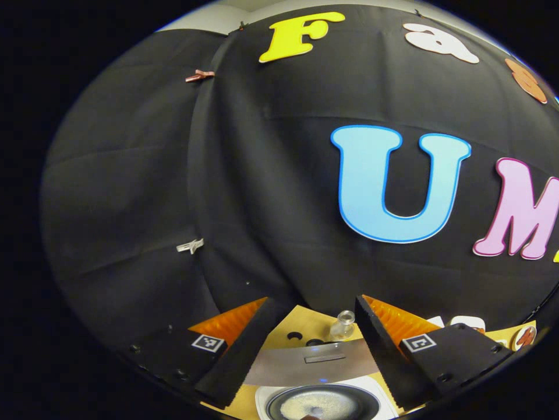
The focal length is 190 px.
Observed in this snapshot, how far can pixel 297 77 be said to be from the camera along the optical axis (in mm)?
391

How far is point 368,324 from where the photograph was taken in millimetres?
92

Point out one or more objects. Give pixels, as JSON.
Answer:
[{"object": "rice cooker", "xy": [323, 402]}]

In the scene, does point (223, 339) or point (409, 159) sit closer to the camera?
point (223, 339)

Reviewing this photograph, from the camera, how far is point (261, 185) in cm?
51.7

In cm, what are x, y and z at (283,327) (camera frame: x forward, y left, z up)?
(48.9, 0.5, -42.6)

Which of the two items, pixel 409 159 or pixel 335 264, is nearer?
pixel 409 159

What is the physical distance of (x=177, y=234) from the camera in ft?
1.97

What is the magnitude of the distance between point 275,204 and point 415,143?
39.5 cm

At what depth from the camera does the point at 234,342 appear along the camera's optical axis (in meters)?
0.08

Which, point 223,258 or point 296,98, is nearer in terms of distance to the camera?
point 296,98

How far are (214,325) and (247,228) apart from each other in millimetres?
499

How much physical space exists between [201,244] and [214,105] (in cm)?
56.8

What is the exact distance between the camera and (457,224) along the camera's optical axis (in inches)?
10.69

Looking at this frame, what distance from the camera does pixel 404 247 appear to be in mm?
357

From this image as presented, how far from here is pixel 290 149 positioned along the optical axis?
464 millimetres

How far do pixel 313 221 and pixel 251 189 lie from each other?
8.25 inches

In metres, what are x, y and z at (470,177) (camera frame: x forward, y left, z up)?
(0.233, -0.401, 0.088)
